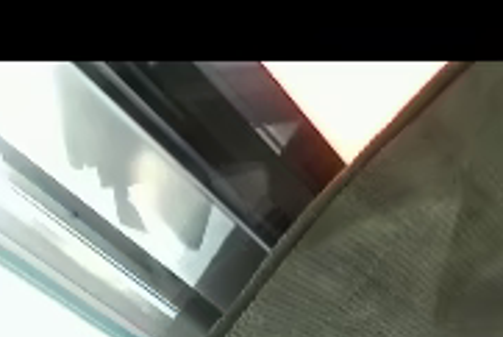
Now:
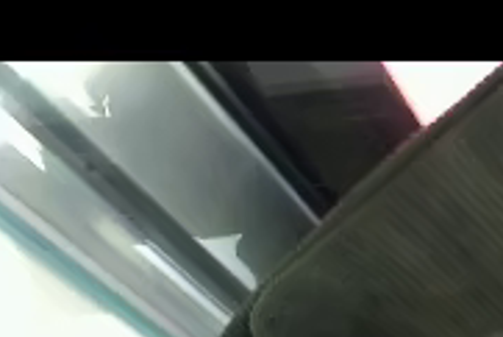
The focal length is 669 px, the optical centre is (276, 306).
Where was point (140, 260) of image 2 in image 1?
[122, 283]
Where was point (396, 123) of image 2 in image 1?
[320, 160]
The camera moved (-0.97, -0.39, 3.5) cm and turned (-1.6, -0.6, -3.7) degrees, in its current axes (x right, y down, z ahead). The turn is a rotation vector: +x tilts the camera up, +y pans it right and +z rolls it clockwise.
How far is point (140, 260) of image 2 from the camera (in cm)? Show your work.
Match in image 1: (122, 283)
Lens distortion: small
With the camera's turn undone = (122, 283) rotated by (1.6, 0.6, 3.7) degrees = (132, 255)
Shift in x = 132 - 140 = -8 px, too small to triangulate
Depth by eye ≈ 16.0 cm
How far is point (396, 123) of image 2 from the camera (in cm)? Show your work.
Match in image 1: (320, 160)
Lens distortion: small
With the camera's turn undone = (320, 160) rotated by (1.6, 0.6, 3.7) degrees = (337, 144)
Shift in x = 337 - 396 = -59 px
Pixels from centre = 337 - 276 = 61 px
Depth = (focal length × move right - pixels from centre × move ahead) / shift = (669 × (-0.97) - 61 × 3.5) / (-59) = (-648.93 - 213.5) / (-59) = -862.43 / (-59) = 14.6 cm
